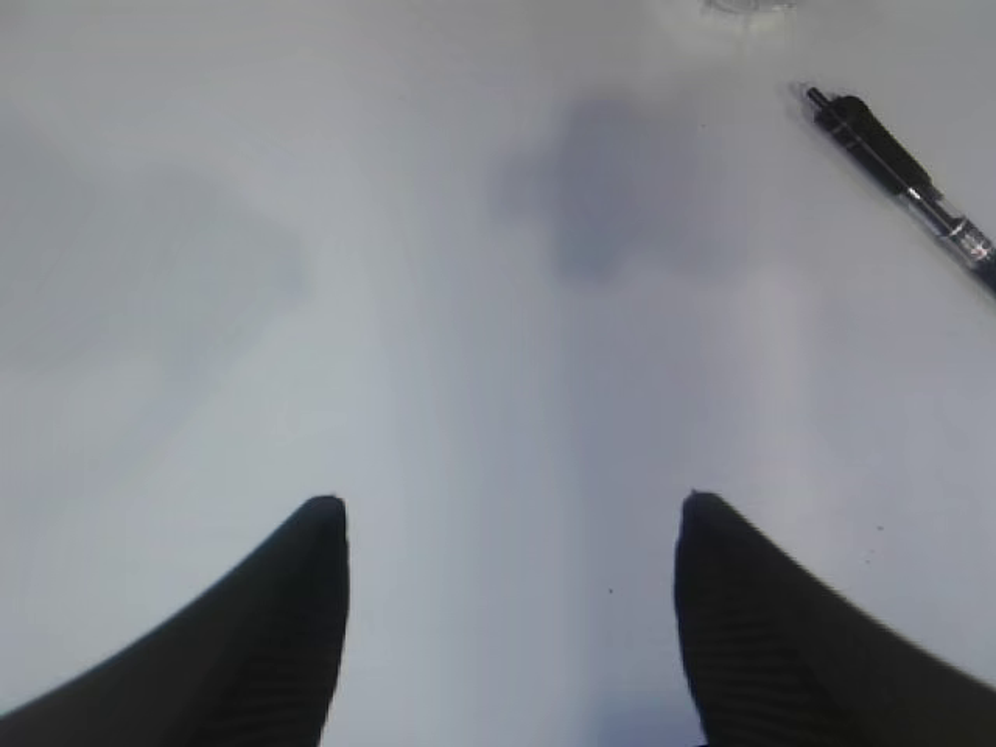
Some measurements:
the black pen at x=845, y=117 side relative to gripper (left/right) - Right.
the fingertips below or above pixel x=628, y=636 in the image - Above.
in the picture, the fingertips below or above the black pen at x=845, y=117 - Below.
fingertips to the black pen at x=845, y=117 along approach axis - 19cm.
